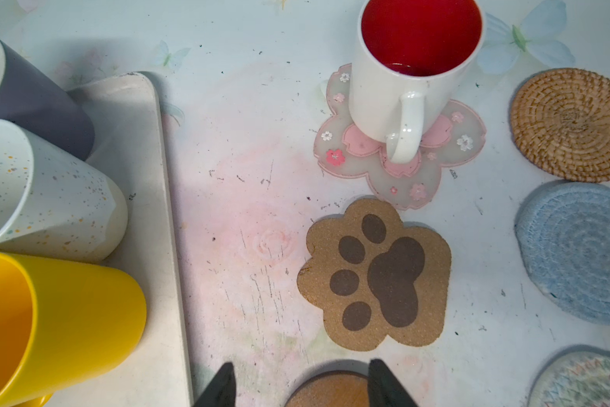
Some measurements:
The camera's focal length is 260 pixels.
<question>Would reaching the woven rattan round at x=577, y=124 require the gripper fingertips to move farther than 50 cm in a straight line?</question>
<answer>no</answer>
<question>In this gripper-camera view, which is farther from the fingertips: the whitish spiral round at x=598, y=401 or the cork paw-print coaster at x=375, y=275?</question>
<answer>the whitish spiral round</answer>
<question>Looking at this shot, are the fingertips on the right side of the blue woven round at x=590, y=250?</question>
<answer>no</answer>
